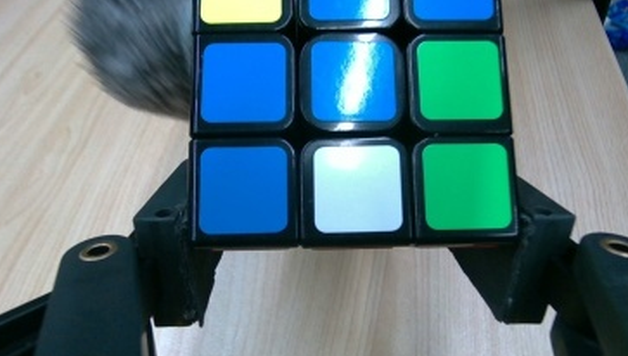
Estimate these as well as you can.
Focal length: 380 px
- How far into the scene is the cube at x=352, y=109, counting from the camera? Roughly is fine.
- 8 cm
- depth from camera for point x=490, y=260
Roughly is fine.
- 8 cm
- What's the depth of point x=275, y=83 in this frame? Roughly is fine.
- 8 cm
- Determine the additional camera distance of point x=352, y=313 over point x=542, y=222. Roughly is fine.
- 10 cm
